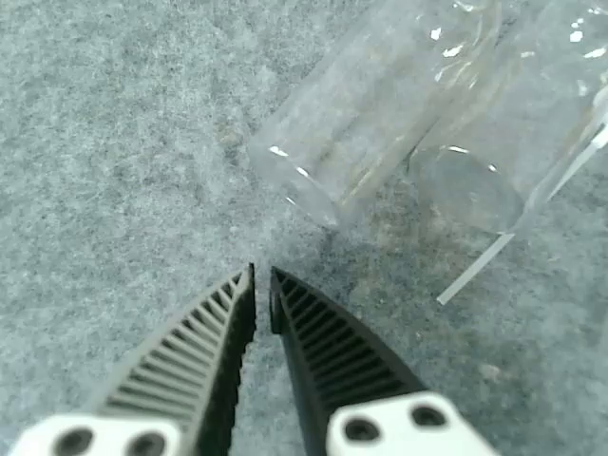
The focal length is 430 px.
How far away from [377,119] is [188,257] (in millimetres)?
81

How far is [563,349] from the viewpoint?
0.141 metres

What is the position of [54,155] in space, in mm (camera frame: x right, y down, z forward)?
(-92, -28, 159)

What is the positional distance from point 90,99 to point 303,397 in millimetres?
139

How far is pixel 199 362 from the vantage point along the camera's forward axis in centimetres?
9.3

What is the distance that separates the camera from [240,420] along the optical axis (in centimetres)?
13.9

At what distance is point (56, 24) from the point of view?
0.170 meters

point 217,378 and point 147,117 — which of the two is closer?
point 217,378

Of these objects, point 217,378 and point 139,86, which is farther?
point 139,86

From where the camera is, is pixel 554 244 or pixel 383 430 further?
pixel 554 244

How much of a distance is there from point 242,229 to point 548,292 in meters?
0.106

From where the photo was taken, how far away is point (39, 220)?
155 mm

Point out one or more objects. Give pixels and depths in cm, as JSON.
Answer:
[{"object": "grey carpet", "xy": [104, 142], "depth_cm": 16.0}, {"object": "thin dip tube", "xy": [475, 269], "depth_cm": 14.6}]

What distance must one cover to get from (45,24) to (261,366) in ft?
0.518

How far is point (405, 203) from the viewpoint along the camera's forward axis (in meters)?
0.151

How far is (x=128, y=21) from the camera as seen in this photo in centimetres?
17.0

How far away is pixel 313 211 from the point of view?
0.486ft

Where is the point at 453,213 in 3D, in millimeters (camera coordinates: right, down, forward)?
(52, -6, 147)
